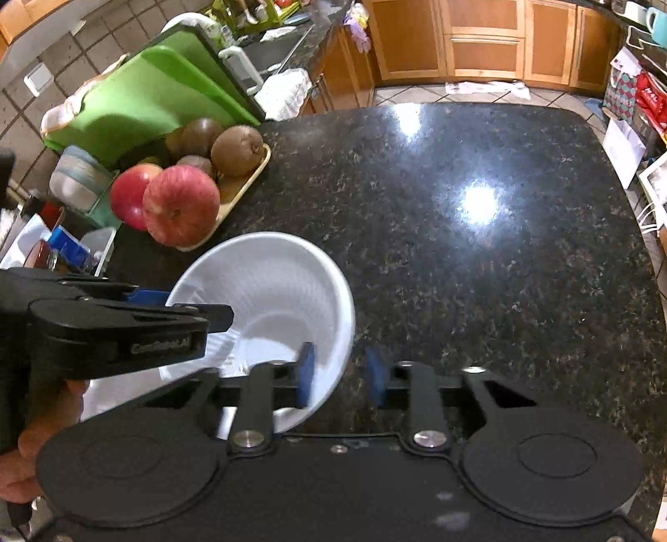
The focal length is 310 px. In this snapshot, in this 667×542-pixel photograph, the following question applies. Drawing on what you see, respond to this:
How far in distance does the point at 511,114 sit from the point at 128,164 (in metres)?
0.61

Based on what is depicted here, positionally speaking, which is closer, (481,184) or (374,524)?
(374,524)

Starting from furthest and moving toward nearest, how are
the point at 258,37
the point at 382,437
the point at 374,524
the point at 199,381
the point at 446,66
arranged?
the point at 446,66 → the point at 258,37 → the point at 199,381 → the point at 382,437 → the point at 374,524

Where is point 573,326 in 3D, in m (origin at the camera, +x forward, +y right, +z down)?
(0.168, 0.160, 0.035)

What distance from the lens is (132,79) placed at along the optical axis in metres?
0.27

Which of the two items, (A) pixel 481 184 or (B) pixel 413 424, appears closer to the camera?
(B) pixel 413 424

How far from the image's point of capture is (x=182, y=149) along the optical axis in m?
0.33

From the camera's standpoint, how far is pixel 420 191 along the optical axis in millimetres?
253

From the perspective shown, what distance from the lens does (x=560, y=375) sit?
0.16 metres

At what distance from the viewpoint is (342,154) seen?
0.30 m

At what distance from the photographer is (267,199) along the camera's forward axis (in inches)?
11.80

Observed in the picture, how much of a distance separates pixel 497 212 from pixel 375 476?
0.23 meters

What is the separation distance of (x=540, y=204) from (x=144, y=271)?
1.331 feet

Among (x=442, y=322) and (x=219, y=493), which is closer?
(x=219, y=493)

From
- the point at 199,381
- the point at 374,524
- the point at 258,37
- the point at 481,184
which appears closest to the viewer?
the point at 374,524

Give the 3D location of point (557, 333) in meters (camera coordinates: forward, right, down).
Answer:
(0.170, 0.146, 0.039)

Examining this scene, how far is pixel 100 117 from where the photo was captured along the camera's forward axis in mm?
328

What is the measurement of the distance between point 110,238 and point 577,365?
0.51 meters

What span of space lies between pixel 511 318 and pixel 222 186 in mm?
306

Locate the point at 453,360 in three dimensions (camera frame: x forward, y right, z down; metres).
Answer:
(0.184, 0.072, 0.054)

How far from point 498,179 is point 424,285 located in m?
0.12

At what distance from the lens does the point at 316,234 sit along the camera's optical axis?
0.858 ft

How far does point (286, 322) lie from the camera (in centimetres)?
19.3
